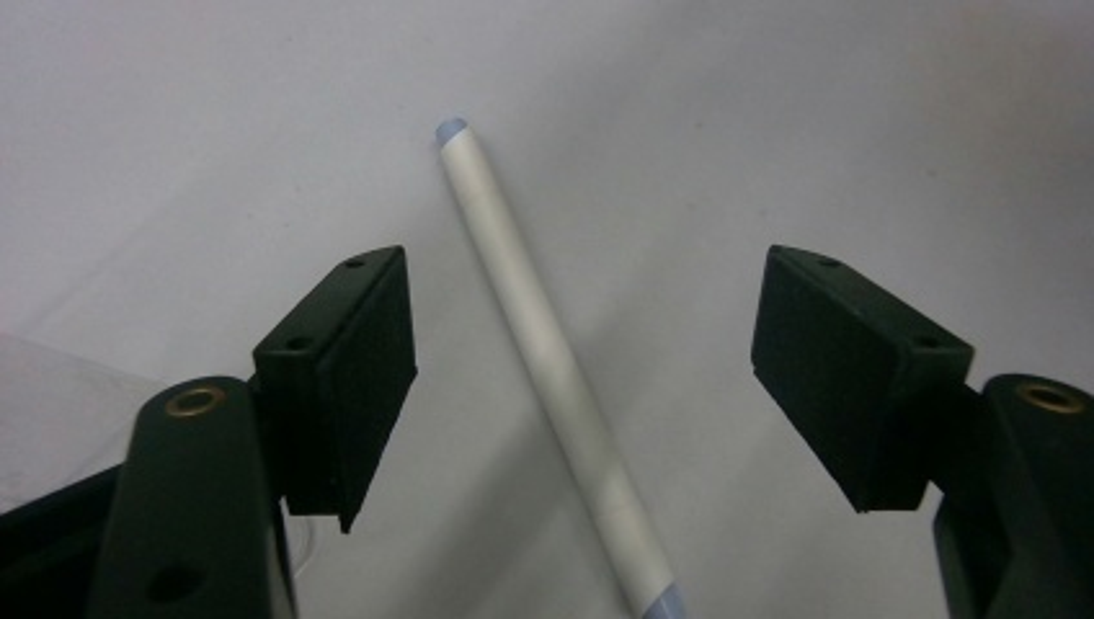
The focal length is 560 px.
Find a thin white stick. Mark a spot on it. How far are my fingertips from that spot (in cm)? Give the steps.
Where the fingertips would meet: at (597, 319), depth ≈ 11.2 cm
Thin white stick: at (543, 349), depth ≈ 14.8 cm
Forward = object depth - fingertip depth = 14.8 - 11.2 = 3.6 cm
Right of the fingertips ≈ -1.1 cm
Down from the fingertips ≈ 0.8 cm
Straight-line distance = √(forward² + right² + down²) = √(3.6² + (-1.1)² + 0.8²) = 3.8 cm
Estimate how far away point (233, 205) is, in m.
0.171
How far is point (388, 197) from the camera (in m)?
0.174
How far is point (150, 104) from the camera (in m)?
0.181
